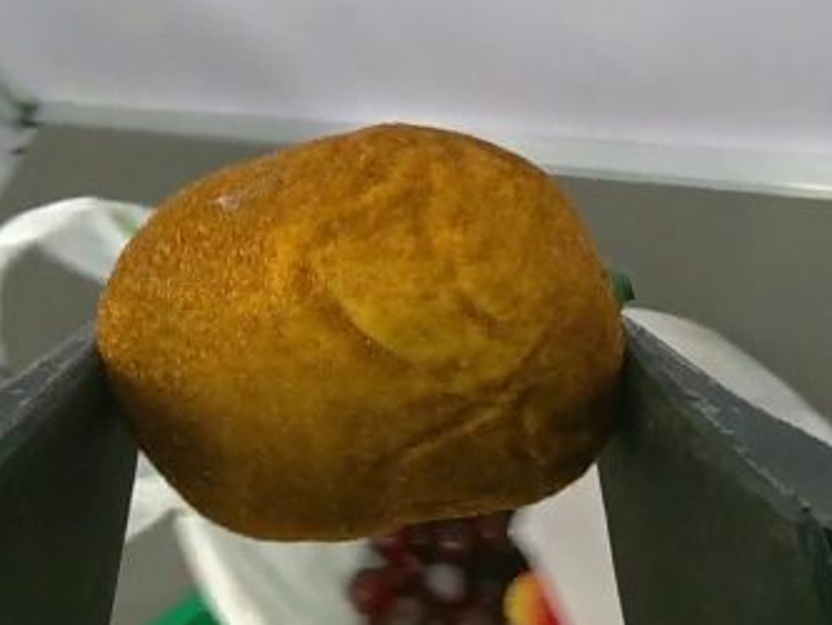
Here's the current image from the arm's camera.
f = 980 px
the orange at x=358, y=311 - width	0.062 metres
the orange at x=358, y=311 observed depth	0.110 metres
